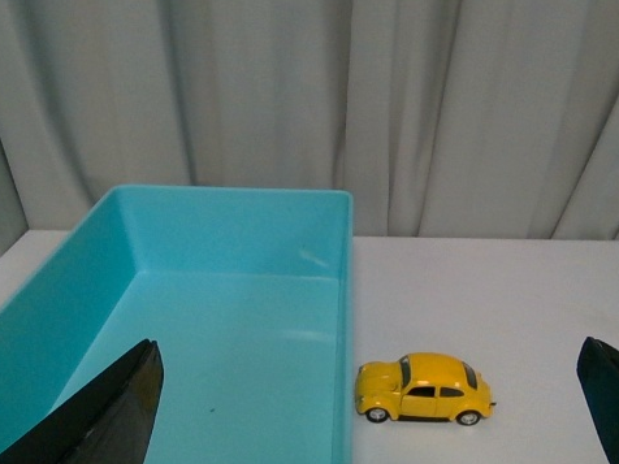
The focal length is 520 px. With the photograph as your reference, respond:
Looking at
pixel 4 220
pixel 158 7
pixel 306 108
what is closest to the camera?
pixel 158 7

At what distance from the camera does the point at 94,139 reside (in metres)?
0.58

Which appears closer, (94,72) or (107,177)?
(94,72)

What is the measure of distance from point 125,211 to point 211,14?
210 millimetres

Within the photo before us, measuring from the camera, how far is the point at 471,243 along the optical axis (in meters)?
0.62

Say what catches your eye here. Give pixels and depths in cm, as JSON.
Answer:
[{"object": "blue box", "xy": [226, 191], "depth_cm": 51.3}]

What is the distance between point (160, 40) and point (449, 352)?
0.39 meters

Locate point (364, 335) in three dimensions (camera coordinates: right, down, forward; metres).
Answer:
(0.051, 0.096, 0.481)

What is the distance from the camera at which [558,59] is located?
1.593ft

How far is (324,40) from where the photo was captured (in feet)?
1.64

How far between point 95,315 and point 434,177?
374 mm

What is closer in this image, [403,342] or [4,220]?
[403,342]

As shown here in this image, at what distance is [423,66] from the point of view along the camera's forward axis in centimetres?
50.5

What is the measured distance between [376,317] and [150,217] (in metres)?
0.25

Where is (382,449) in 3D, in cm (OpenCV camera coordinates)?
(5.3, 15.8, 37.5)

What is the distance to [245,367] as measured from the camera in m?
0.44

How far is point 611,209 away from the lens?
0.60 metres

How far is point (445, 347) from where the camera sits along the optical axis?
0.47 metres
